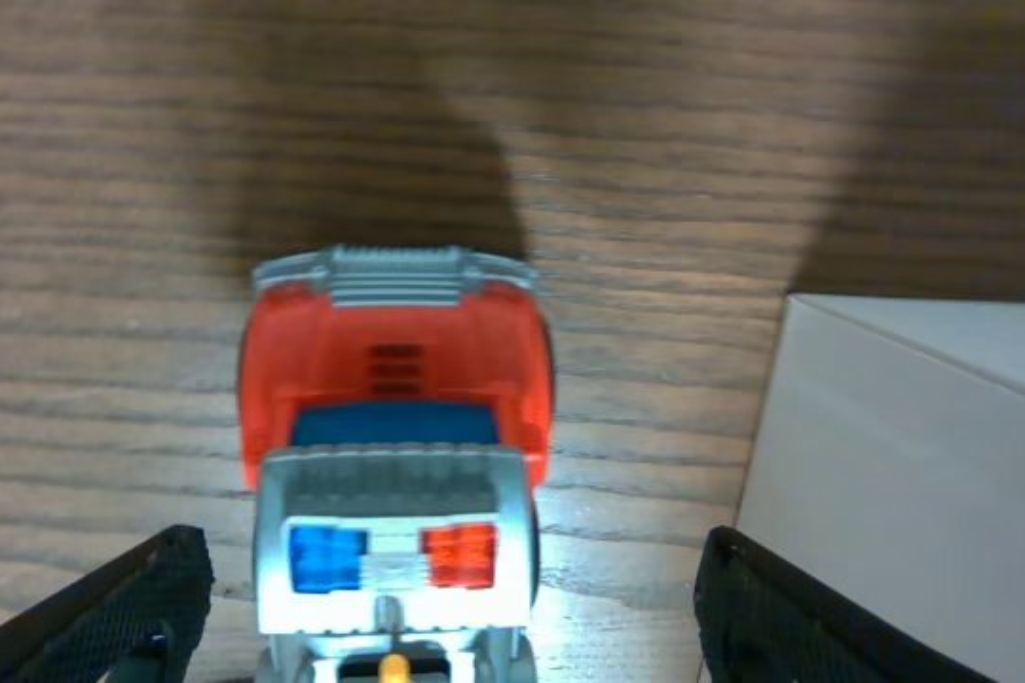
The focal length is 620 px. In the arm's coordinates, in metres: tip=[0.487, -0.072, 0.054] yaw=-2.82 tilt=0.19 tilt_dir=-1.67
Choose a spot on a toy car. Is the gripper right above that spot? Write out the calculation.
Toy car: pixel (397, 353)
Going straight down, the gripper lands at: (436, 560)
Gap right in the picture ≈ -0.005 m
Gap up in the picture ≈ 0.028 m
Picture right, in the arm's axes = (cos(yaw), sin(yaw)) = (cos(-2.82), sin(-2.82)) = (-0.949, -0.316)
Picture up, in the arm's axes = (-sin(yaw), cos(yaw)) = (0.316, -0.949)
Move = gap right · picture right + gap up · picture up = -0.005 · (-0.949, -0.316) + 0.028 · (0.316, -0.949) = (0.014, -0.025) m
Target = tip + move = (0.487, -0.072) + (0.014, -0.025) = (0.501, -0.097) m
Length of the move = √(0.014² + (-0.025)²) = 0.029 m
Lined up (within 0.02 m)? 0.029 ≥ 0.02, so no
